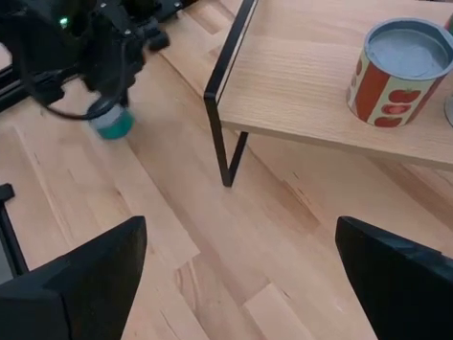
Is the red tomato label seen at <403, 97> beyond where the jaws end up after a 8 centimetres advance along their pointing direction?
Yep.

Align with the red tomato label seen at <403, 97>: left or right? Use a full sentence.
Compared with the jaws, the red tomato label seen at <403, 97> is off to the right.

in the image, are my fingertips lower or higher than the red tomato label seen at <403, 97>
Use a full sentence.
The fingertips are lower in the image.

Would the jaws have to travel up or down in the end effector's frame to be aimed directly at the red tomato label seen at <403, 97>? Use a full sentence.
In gripper coordinates, the vertical direction toward the red tomato label seen at <403, 97> is up.

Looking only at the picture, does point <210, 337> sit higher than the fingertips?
Nope.

